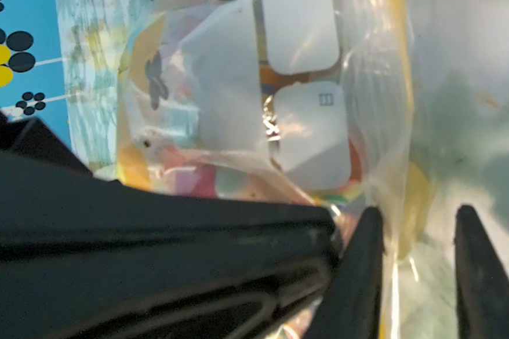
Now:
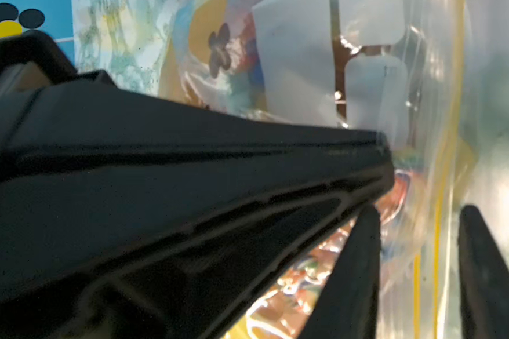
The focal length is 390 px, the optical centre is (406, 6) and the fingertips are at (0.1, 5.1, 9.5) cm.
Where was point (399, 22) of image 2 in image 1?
[333, 44]
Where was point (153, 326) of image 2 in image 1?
out of view
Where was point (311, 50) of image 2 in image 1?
[242, 79]
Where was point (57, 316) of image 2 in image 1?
out of view
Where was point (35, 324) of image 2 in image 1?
out of view
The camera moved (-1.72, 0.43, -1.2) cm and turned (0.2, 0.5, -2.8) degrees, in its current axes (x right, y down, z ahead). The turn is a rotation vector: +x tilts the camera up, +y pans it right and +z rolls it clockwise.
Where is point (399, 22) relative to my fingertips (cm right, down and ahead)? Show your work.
Match in image 1: (333, 44)
Lens distortion: small
With the camera's turn undone = (333, 44) rotated by (-0.2, -0.5, 2.8) degrees = (328, 42)
Parallax in x = 328 - 399 = -71 px
Pixels from centre = 328 - 406 = -78 px
Depth = (focal length · move right - pixels from centre · move ahead) / parallax = (390 · (-1.72) - (-78) · (-1.2)) / (-71) = (-670.8 - 93.6) / (-71) = -764.4 / (-71) = 10.8 cm
Right of the camera = (x - centre x) · depth / focal length = (399 - 406) · 10.8 / 390 = -0.2 cm
Down from the camera = (y - centre y) · depth / focal length = (22 - 6) · 10.8 / 390 = 0.4 cm
From the fingertips = (right, down, depth) - fingertips = (-0.2, 0.4, 10.8) - (0.1, 5.1, 9.5) = (-0.3, -4.7, 1.3) cm
Is that point where the fingertips would close? no
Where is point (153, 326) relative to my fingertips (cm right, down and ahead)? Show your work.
Match in image 1: out of view, so can't triangulate
Estimated depth ≈ 9.8 cm
Right of the camera ≈ -6.4 cm
Down from the camera ≈ 7.5 cm
From the fingertips = (right, down, depth) - fingertips = (-6.4, 7.5, 9.8) - (0.1, 5.1, 9.5) = (-6.5, 2.4, 0.3) cm
Is that point where the fingertips would close? no
